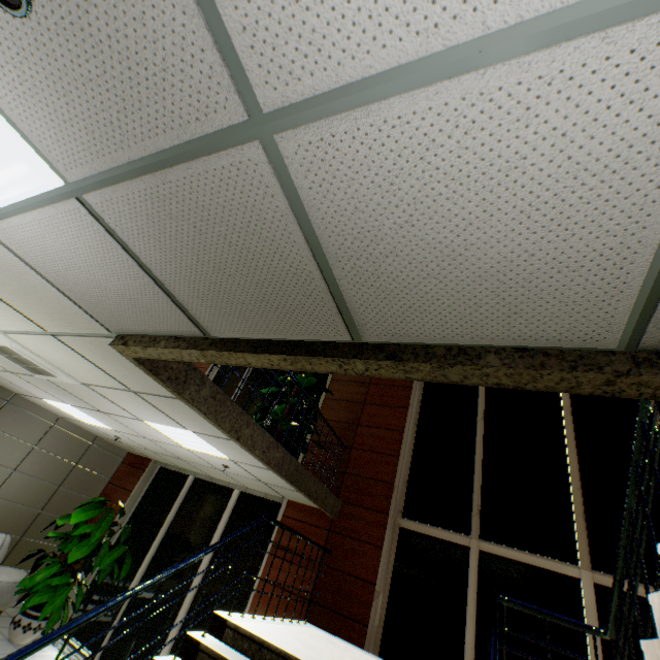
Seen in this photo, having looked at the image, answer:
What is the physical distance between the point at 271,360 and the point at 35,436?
8010 millimetres

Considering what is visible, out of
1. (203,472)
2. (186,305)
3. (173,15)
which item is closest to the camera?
(173,15)

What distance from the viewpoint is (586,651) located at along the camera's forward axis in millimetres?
4047

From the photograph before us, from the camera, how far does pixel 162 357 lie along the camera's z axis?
91.9 inches

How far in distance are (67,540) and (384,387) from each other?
21.9ft

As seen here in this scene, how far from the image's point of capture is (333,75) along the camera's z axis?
0.79 meters

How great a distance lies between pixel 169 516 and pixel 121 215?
776 centimetres

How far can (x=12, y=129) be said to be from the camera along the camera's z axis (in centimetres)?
124

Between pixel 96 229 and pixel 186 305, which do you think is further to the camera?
pixel 186 305

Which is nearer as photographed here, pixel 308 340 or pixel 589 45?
pixel 589 45

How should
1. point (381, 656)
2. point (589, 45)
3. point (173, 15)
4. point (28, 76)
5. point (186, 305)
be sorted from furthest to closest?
point (381, 656) → point (186, 305) → point (28, 76) → point (173, 15) → point (589, 45)

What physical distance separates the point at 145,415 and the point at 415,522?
4564 mm

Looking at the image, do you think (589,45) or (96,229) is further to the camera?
(96,229)

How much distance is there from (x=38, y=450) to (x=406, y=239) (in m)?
9.15

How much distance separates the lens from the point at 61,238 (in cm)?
171

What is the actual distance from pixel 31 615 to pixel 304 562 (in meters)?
4.65

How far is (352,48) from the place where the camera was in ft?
2.42

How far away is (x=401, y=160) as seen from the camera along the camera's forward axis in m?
0.89

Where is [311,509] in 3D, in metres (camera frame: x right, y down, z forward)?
(-0.33, 3.33, 6.10)

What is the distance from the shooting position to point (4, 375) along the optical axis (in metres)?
5.48

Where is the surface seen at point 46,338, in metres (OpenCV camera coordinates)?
(-2.69, 0.08, 3.14)

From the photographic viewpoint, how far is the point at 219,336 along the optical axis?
2.01 m

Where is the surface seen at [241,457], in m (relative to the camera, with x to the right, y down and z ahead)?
(-1.24, 1.79, 4.64)
